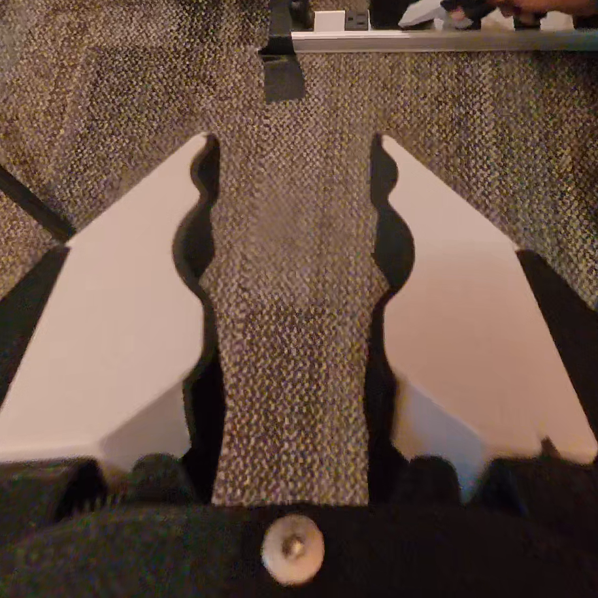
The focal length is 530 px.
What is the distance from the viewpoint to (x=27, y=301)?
3.28 inches

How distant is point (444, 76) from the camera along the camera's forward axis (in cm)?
57.1

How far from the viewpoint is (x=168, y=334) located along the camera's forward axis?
0.261 feet

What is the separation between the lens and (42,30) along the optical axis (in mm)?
643

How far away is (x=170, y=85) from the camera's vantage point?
60.7cm

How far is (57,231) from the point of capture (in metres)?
0.56

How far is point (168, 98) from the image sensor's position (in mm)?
603

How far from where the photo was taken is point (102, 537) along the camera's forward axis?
57mm
